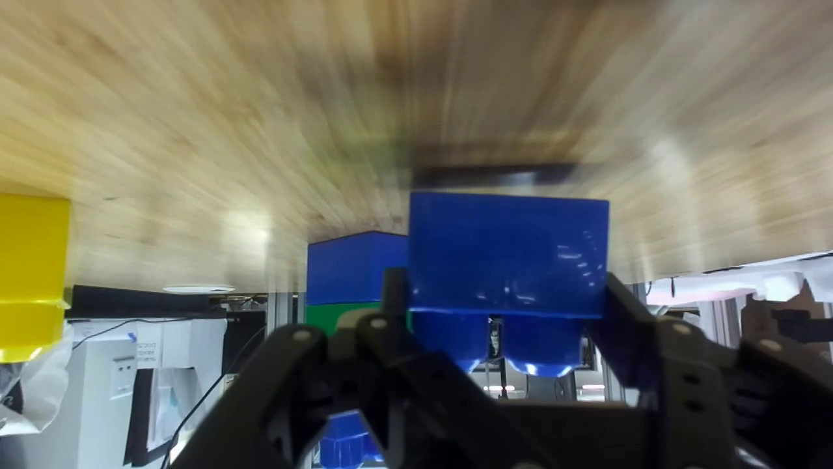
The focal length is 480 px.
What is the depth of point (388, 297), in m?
0.137
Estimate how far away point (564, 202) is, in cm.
14.4
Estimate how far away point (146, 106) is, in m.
0.100
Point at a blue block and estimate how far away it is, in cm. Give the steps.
Location: (507, 253)
Endpoints: (408, 251), (605, 260)
Size in the image = √((605 - 408)² + (260 - 251)²) = 197 px
Real size ≈ 6.0 cm
Distance from the camera = focal length · real size / size in the image = 480 · 6.0 / 197 = 14.6 cm
